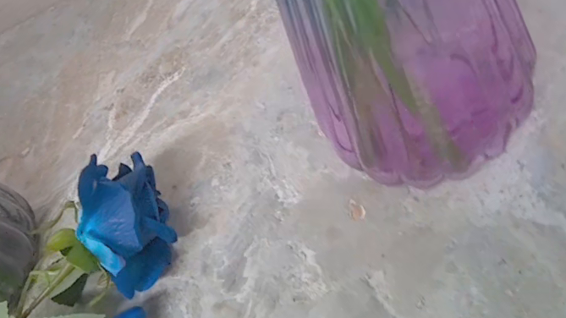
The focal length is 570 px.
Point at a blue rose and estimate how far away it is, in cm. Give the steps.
Pixel: (124, 230)
Opposite edges: (78, 239), (166, 205)
Apparent size = sqrt((166 - 78)**2 + (239 - 205)**2) = 94 px
True size ~ 4.9 cm
Distance = focal length * true size / apparent size = 570 * 4.9 / 94 = 29.7 cm
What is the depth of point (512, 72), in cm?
25.3
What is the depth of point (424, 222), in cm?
27.9
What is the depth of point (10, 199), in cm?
37.7
